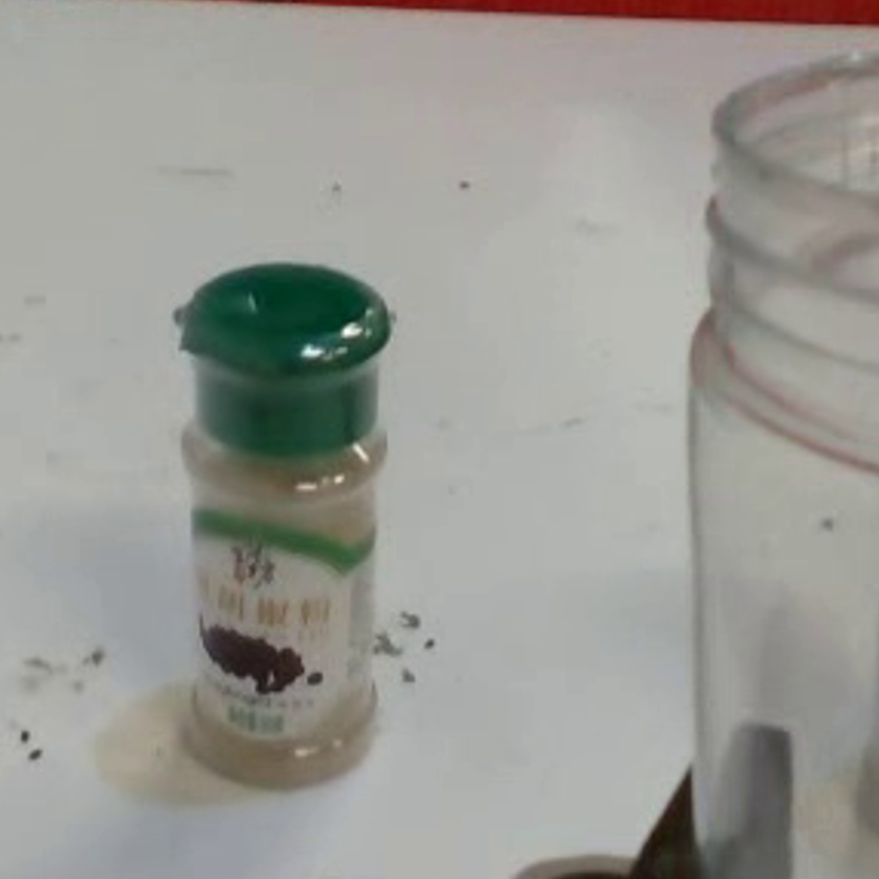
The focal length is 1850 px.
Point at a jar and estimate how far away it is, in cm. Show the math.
Pixel: (284, 339)
Opposite edges: (192, 525), (373, 525)
Apparent span = 373 − 192 = 181 px
Real span ≈ 3.4 cm
Depth = focal length × real span / apparent span = 1850 × 3.4 / 181 = 34.8 cm
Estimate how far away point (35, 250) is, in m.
0.567
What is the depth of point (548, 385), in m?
0.522
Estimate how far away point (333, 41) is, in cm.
73.1
